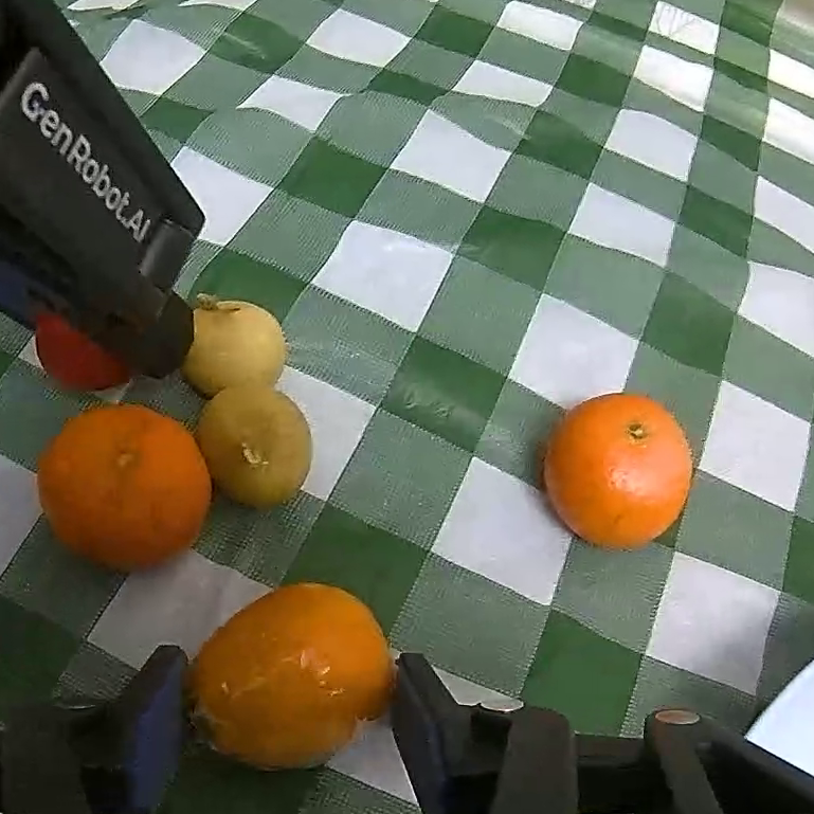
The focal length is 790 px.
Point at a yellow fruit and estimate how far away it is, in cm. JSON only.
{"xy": [254, 435], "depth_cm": 18.1}
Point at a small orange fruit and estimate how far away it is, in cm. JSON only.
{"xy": [618, 458], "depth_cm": 17.9}
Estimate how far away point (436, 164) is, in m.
0.248
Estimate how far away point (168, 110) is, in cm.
25.7
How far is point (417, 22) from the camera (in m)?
0.293
